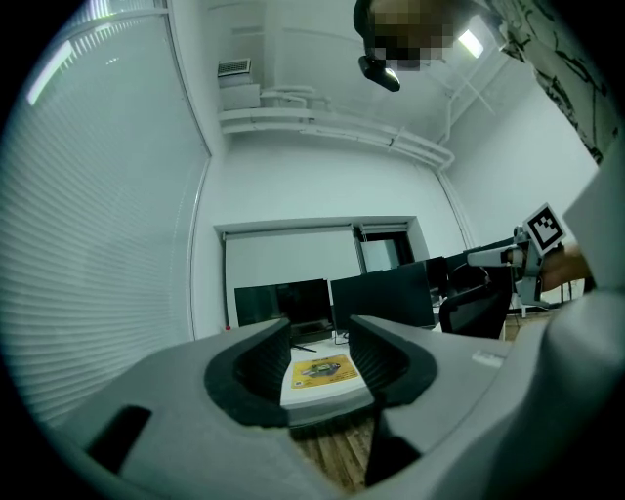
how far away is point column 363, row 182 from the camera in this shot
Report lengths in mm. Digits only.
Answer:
1572
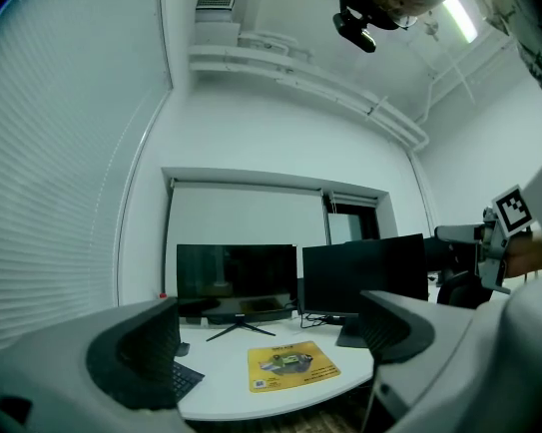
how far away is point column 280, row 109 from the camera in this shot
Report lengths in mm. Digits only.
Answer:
1395
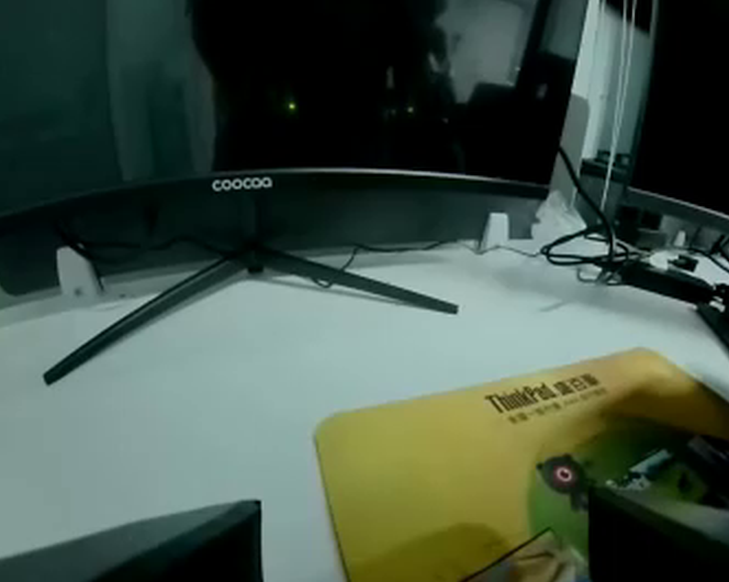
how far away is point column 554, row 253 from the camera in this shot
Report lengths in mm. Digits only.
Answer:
445
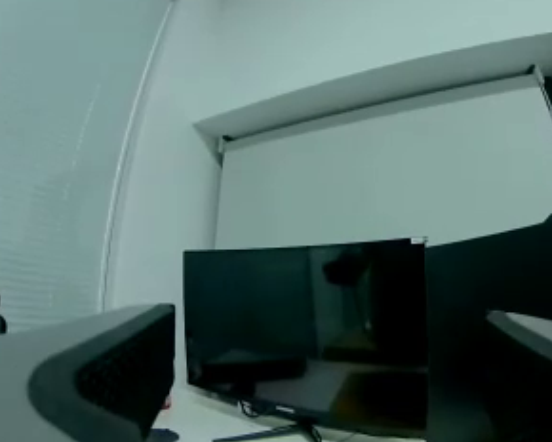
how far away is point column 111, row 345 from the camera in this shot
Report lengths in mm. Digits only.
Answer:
79
